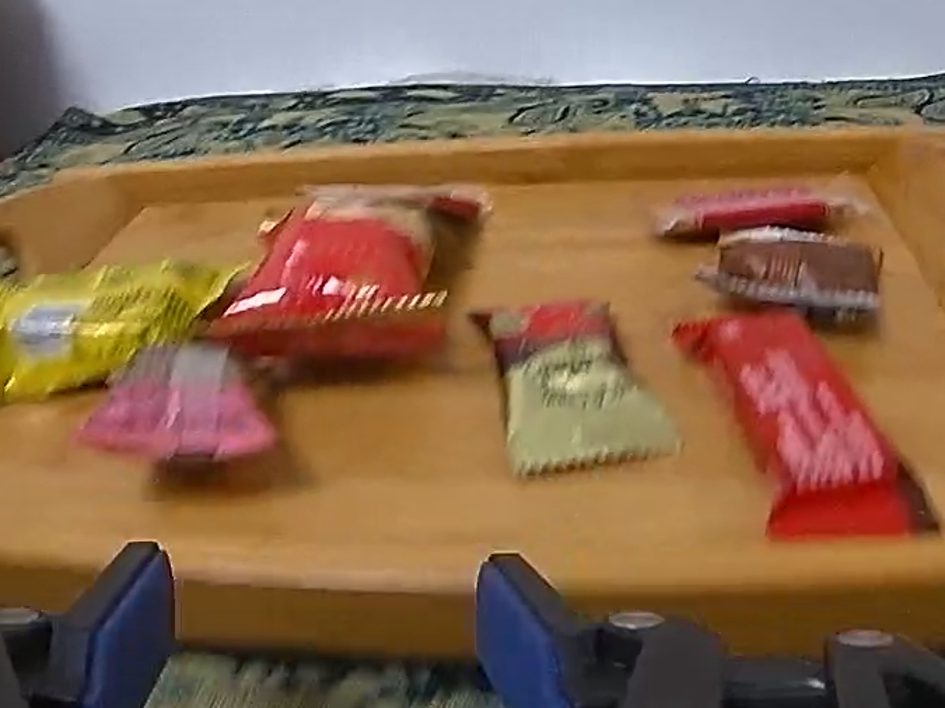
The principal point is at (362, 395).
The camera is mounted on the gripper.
> Please state where the brown wrapper is relative to the camera as three numbers (x, y, z) in centimetres, using axes x right, y down, z forward.
(12.8, -1.3, 26.8)
> Provide the 3D position vector of the small pink-red packet in the camera's frame, axes x right, y down, z forward, in centimetres.
(13.8, -3.4, 32.0)
> where is the long red bar relative to the camera? answer as x, y, z in centimetres, using x right, y down, z forward.
(10.2, 2.3, 20.5)
> What is the camera-relative position of the pink snack, in centimetres, with the axes x right, y down, z forward?
(-3.5, 2.3, 23.7)
